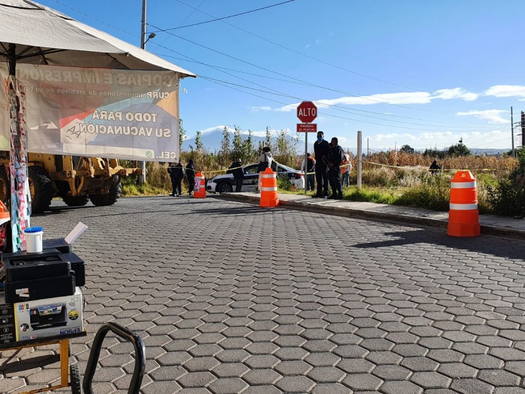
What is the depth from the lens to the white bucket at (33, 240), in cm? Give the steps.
Opposite edges: (33, 232), (33, 253)
True span across the view ≈ 14.2 cm
Span in the image = 253 − 232 = 21 px
Focal length ≈ 490 px
Distance from the camera = focal length × true span ÷ span in the image = 490 × 14.2 ÷ 21 = 331.3 cm
